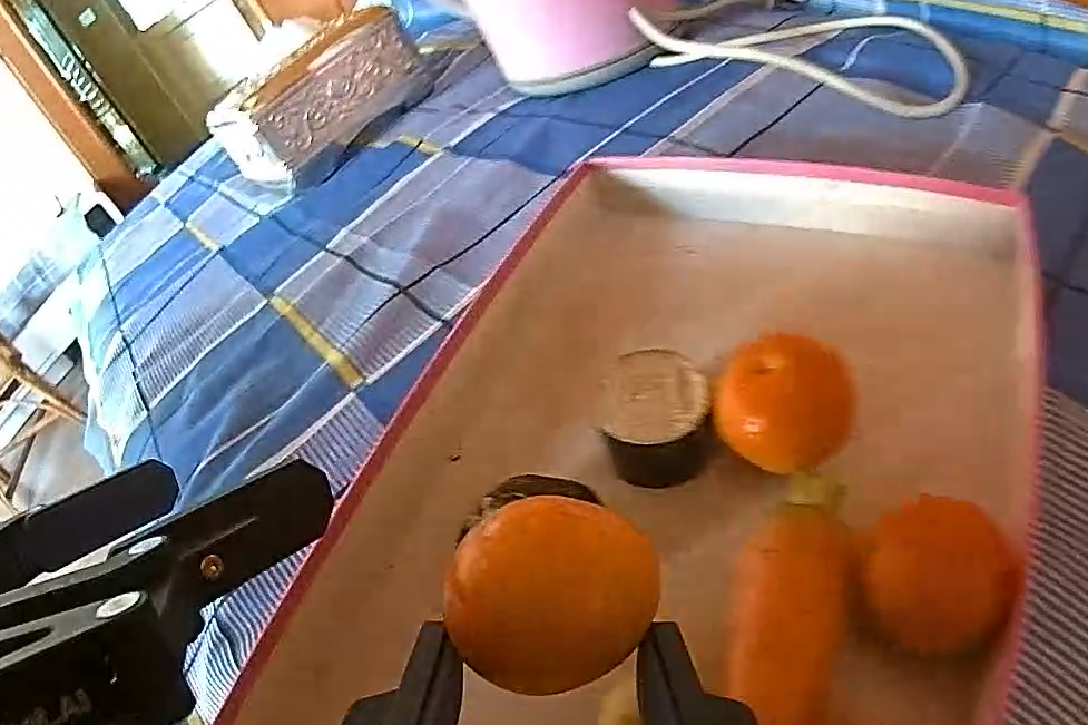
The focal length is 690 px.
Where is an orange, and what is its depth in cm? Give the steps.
Location: (552, 587)
Endpoints: (450, 566), (647, 626)
Size in pixels = √((647 − 450)² + (626 − 566)²) = 206 px
True size ≈ 3.4 cm
Depth = focal length × true size / size in pixels = 690 × 3.4 / 206 = 11.4 cm
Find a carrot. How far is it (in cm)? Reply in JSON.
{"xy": [787, 597], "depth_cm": 14.7}
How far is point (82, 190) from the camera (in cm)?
202.0
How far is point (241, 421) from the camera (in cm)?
31.7
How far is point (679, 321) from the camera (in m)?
0.247
